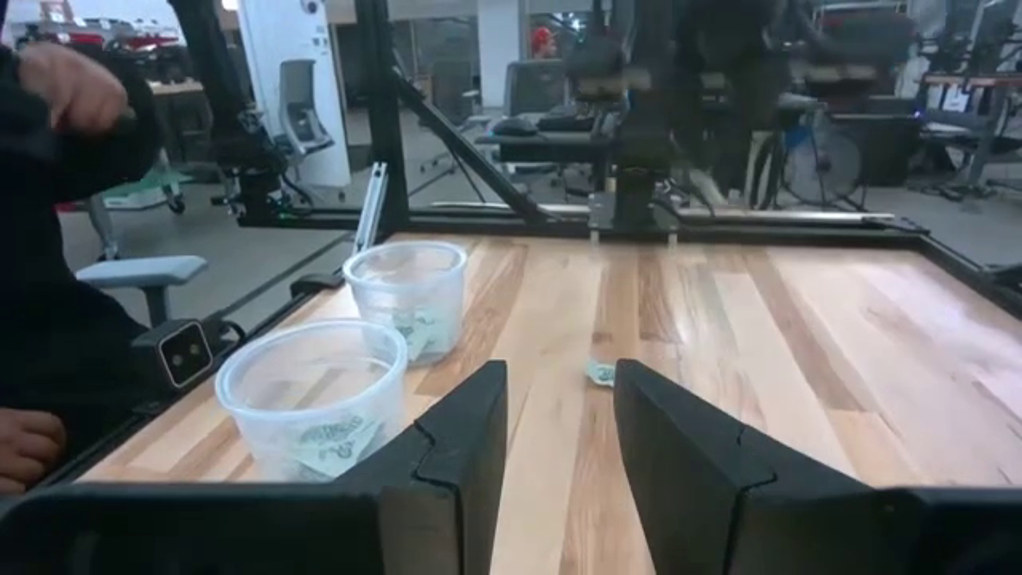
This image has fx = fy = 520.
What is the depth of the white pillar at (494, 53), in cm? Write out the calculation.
Actual size ≈ 32.0 cm
Edges: (479, 53), (522, 53)
Apparent size = 522 - 479 = 43 px
Distance from the camera = focal length · actual size / apparent size = 520 · 32.0 / 43 = 387.0 cm
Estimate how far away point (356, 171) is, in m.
4.098
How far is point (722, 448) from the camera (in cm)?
6.6
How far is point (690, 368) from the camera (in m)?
0.437
